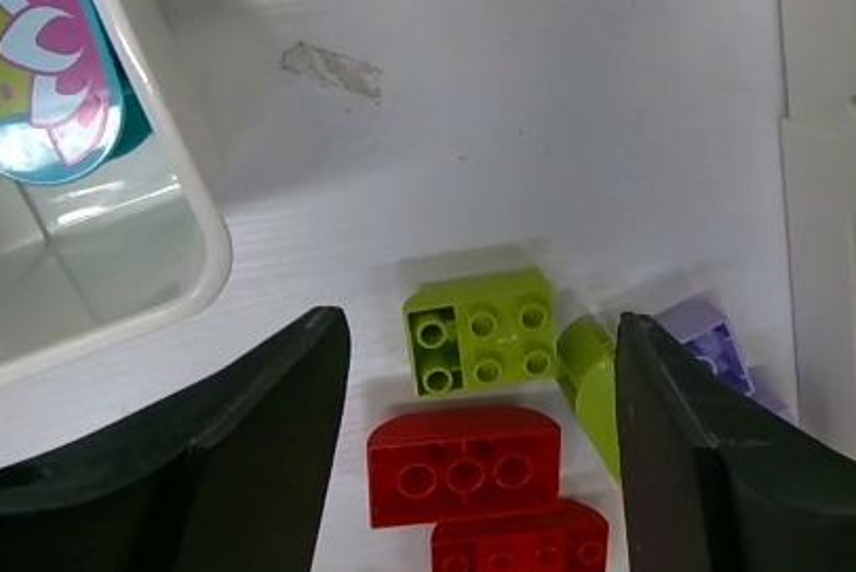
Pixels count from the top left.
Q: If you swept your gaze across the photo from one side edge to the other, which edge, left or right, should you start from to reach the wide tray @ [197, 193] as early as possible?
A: left
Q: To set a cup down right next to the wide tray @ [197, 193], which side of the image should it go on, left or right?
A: left
